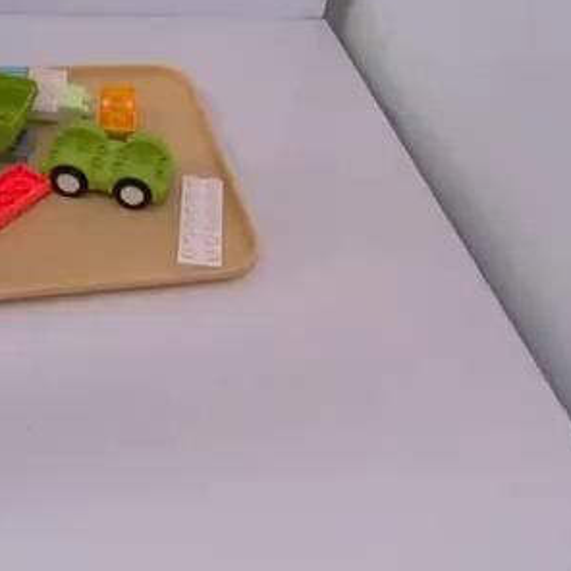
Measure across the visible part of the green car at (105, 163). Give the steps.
Physical span ≈ 9.3 cm
Edge pixels: (47, 152), (170, 177)
Span in the image = √((170 − 47)² + (177 − 152)²) = 126 px
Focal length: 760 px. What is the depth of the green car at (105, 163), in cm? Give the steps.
Distance = focal length × physical span / span in the image = 760 × 9.3 / 126 = 56.1 cm
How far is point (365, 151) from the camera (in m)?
0.681
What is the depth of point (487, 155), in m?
0.619
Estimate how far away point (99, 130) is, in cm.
58.5
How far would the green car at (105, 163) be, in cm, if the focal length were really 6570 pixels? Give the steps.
Distance = focal length × physical span / span in the image = 6570 × 9.3 / 126 = 484.9 cm
